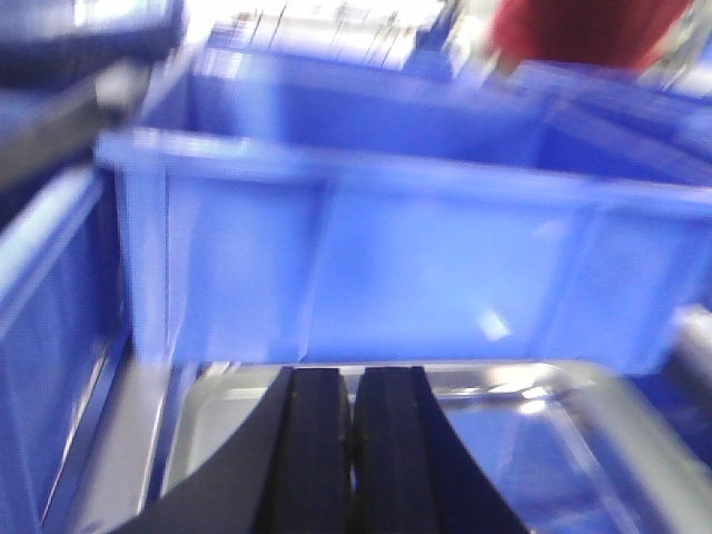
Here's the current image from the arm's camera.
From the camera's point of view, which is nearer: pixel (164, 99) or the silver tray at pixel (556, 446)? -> silver tray at pixel (556, 446)
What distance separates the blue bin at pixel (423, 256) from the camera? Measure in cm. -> 39.2
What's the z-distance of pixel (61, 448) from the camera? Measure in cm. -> 34.3
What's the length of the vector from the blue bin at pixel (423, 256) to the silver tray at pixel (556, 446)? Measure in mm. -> 171
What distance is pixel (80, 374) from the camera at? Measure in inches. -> 14.7
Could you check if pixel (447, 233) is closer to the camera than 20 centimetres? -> no
